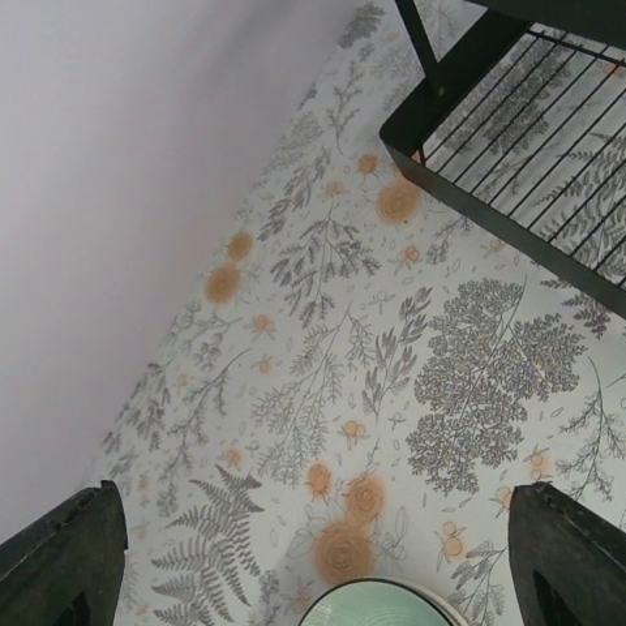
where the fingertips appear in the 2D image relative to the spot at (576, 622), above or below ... above
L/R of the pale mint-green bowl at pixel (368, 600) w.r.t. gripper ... right
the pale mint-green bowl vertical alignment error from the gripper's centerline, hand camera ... down: 20.8 centimetres
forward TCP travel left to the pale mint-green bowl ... 14.6 centimetres
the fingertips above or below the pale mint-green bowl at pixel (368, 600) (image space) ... above
